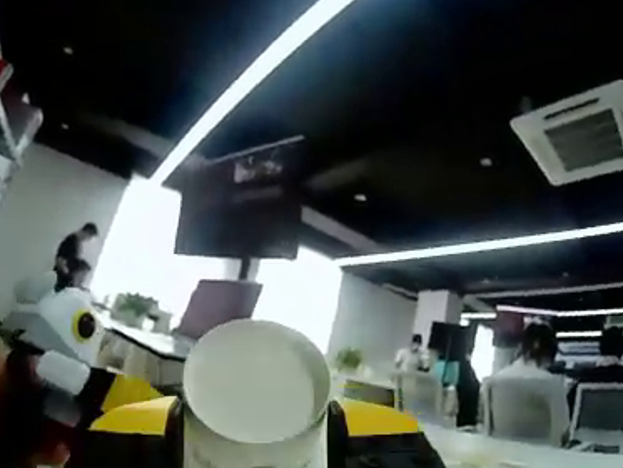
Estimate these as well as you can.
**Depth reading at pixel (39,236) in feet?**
Approximately 11.7 feet

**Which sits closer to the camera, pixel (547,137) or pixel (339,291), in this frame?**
Pixel (547,137)

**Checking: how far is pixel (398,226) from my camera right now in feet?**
Approximately 16.2 feet

